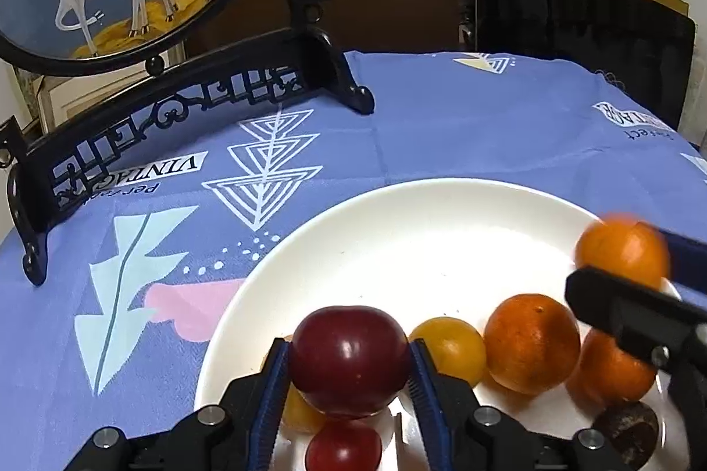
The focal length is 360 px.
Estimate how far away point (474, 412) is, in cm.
7.6
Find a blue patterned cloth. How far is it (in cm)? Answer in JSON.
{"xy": [85, 351], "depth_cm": 18.7}
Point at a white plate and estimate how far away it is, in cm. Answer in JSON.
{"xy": [424, 249], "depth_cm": 20.3}
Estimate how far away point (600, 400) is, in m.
0.12
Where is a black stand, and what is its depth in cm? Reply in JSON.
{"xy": [292, 63], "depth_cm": 35.0}
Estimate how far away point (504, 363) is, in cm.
13.2
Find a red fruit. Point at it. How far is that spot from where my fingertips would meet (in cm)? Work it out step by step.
Where the fingertips would meet: at (346, 353), depth ~ 13.1 cm
Red fruit: at (350, 354), depth ~ 9.8 cm
Ahead = object depth - fingertip depth = 9.8 - 13.1 = -3.3 cm
Right of the fingertips ~ 0.1 cm
Down from the fingertips ~ -0.8 cm
Total distance = sqrt(ahead**2 + right**2 + down**2) = sqrt((-3.3)**2 + 0.1**2 + (-0.8)**2) = 3.4 cm
